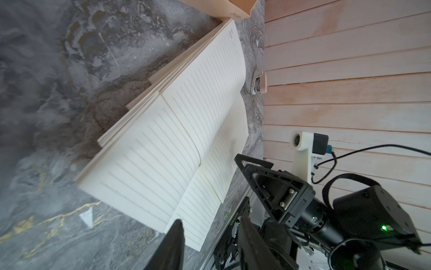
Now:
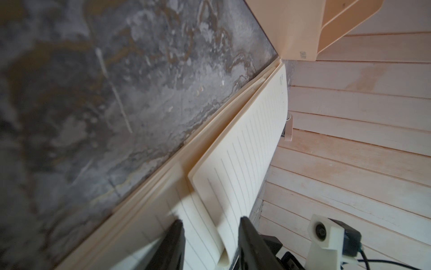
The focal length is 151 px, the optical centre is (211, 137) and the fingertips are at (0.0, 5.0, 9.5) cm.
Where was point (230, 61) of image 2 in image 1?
[169, 31]
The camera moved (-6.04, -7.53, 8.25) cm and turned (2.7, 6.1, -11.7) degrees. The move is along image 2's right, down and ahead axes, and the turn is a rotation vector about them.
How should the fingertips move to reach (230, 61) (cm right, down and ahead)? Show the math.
Match in image 1: (169, 31)
Lens distortion: small
Without the rotation = (169, 31) rotated by (-2.7, -6.1, 11.7) degrees = (175, 31)
Parallax in x = 175 − 230 = -55 px
Pixels from centre = 175 − 211 = -36 px
Depth = (focal length × move right − pixels from centre × move ahead) / parallax = (151 × (-6.04) − (-36) × 8.25) / (-55) = (-912.04 − (-297)) / (-55) = -615.04 / (-55) = 11.2 cm
Right of the camera ≈ 1.4 cm
Down from the camera ≈ -5.3 cm
From the fingertips = (right, down, depth) − fingertips = (1.4, -5.3, 11.2) − (0.0, 5.0, 9.5) = (1.4, -10.3, 1.7) cm
Would closing now pinch that exact spot? no
